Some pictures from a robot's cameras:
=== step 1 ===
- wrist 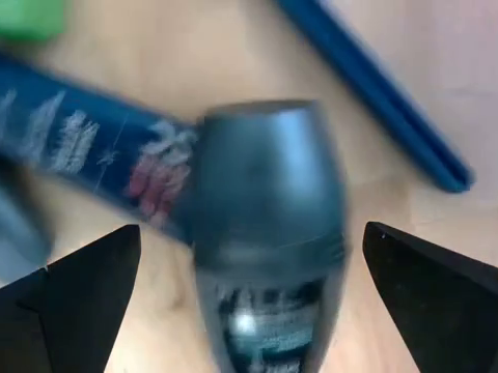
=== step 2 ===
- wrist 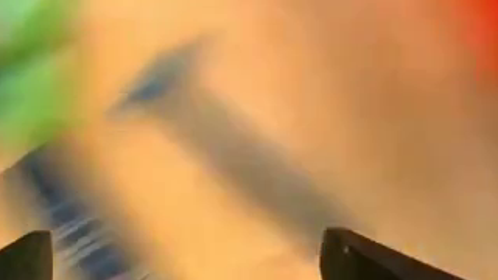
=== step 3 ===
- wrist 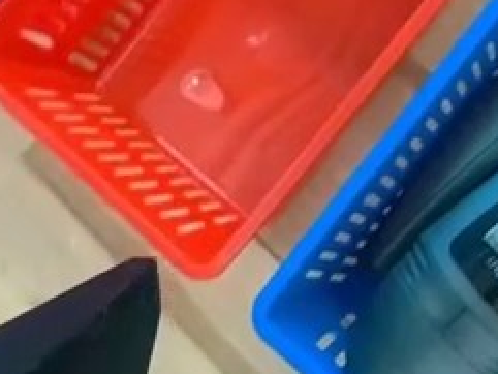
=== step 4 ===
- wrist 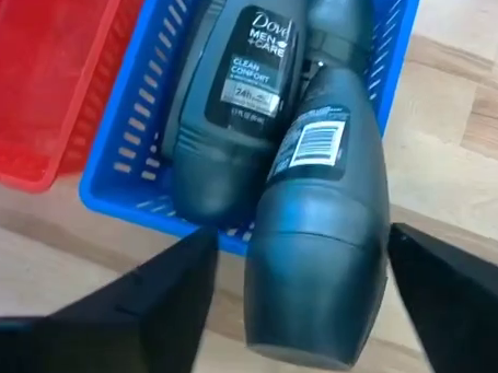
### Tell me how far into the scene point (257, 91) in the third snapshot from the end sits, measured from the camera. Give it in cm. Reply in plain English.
Around 22.3cm.

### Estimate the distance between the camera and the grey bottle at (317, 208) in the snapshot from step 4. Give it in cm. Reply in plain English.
Maybe 9.3cm.

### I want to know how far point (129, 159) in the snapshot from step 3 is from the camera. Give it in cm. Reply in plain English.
Maybe 23.3cm.

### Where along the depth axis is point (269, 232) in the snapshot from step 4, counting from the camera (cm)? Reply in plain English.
About 9.7cm.

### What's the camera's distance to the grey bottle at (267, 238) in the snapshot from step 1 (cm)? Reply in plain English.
The grey bottle at (267, 238) in the snapshot from step 1 sits about 7.7cm away.

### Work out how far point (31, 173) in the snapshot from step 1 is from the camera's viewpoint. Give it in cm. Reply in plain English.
Somewhere near 12.0cm.

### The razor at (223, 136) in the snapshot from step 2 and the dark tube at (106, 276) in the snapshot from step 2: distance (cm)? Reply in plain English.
Estimated: 8.6cm.

